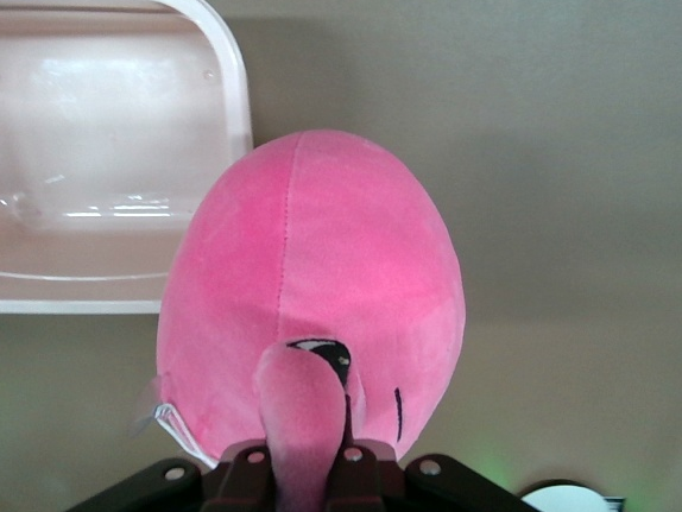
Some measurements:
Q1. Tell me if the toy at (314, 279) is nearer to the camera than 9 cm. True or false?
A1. False.

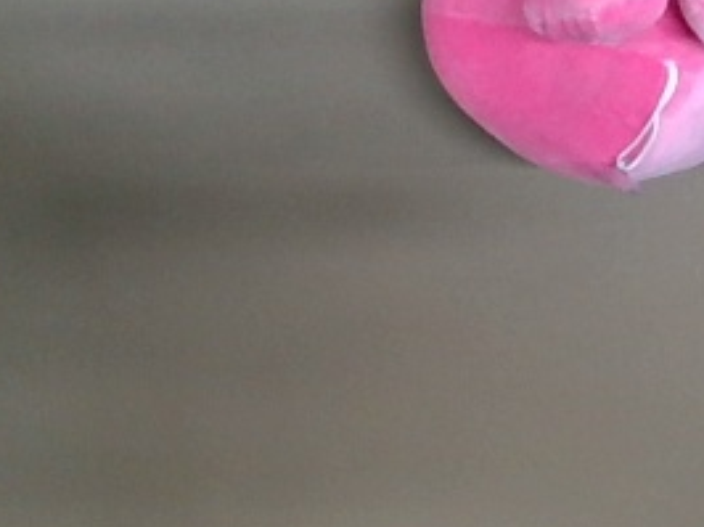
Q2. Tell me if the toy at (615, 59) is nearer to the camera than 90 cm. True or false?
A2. True.

